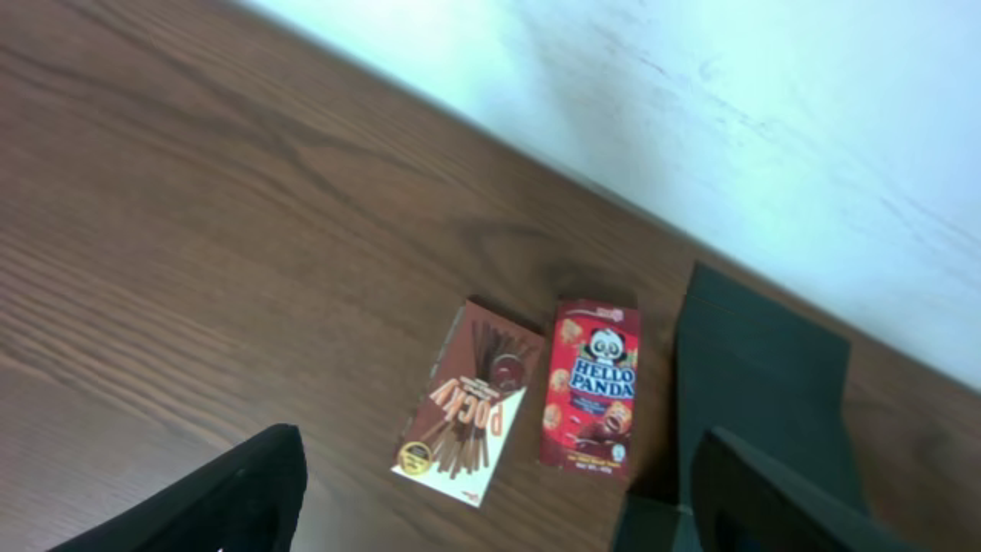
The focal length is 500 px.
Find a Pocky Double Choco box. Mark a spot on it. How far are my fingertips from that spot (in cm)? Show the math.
Where the fingertips would meet: at (489, 452), depth: about 9.5 cm
Pocky Double Choco box: at (451, 446), depth: about 39.4 cm
Ahead = object depth - fingertip depth = 39.4 - 9.5 = 29.9 cm
Right of the fingertips: about -3.3 cm
Down from the fingertips: about 10.1 cm
Straight-line distance = sqrt(ahead^2 + right^2 + down^2) = sqrt(29.9^2 + (-3.3)^2 + 10.1^2) = 31.7 cm
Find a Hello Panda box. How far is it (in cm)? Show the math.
Position in the image: (587, 420)
Edge pixels: (583, 470), (598, 303)
Size in pixels = sqrt((598 - 583)^2 + (470 - 303)^2) = 168 px
Physical size: about 14.0 cm
Depth = focal length * physical size / size in pixels = 500 * 14.0 / 168 = 41.7 cm
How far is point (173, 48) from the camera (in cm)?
45.1
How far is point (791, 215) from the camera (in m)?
0.46
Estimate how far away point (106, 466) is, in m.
0.36
